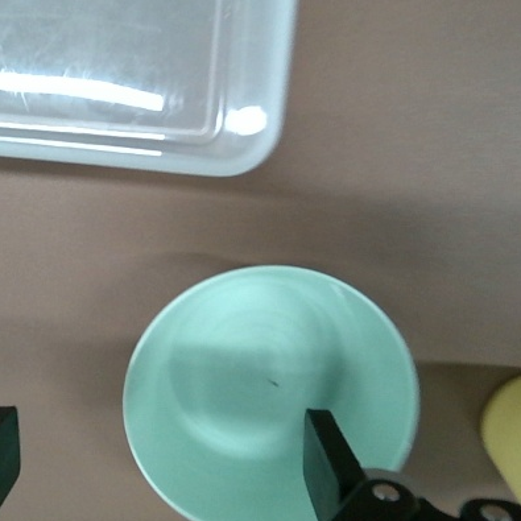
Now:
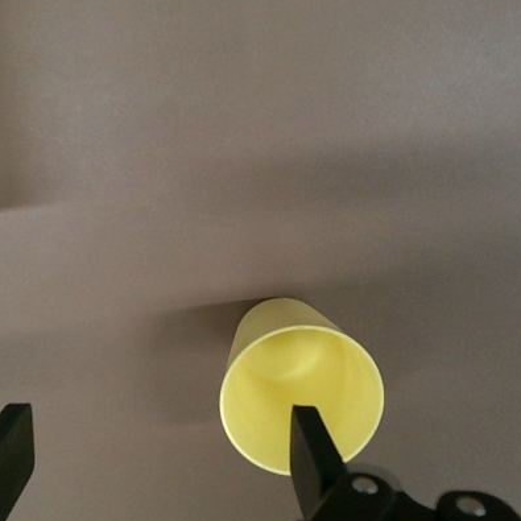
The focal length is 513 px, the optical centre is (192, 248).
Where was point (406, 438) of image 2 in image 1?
out of view
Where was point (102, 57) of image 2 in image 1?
[419, 34]
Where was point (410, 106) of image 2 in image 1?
out of view
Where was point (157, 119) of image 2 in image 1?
[464, 125]
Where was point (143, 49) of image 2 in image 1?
[472, 35]
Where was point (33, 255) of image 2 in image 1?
[265, 259]
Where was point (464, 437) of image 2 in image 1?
out of view
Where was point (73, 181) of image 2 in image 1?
[340, 178]
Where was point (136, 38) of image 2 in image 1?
[467, 21]
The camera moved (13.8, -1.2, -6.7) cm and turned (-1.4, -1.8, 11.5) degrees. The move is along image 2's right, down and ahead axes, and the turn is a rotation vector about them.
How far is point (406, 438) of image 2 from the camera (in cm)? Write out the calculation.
Match in image 1: out of view, so can't triangulate
Depth ≈ 33.3 cm
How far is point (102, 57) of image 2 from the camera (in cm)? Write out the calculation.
Match in image 1: (419, 34)
Lens distortion: small
Without the rotation = (419, 34) rotated by (1.4, 1.8, -11.5) degrees = (391, -28)
Disparity in x = 391 - 102 = 289 px
Pixels from centre = 391 - 192 = 199 px
Depth = (focal length · move right - pixels from centre · move ahead) / disparity = (513 · 13.8 - 199 · (-6.7)) / 289 = (7079.4 - (-1333.3)) / 289 = 8412.7 / 289 = 29.1 cm
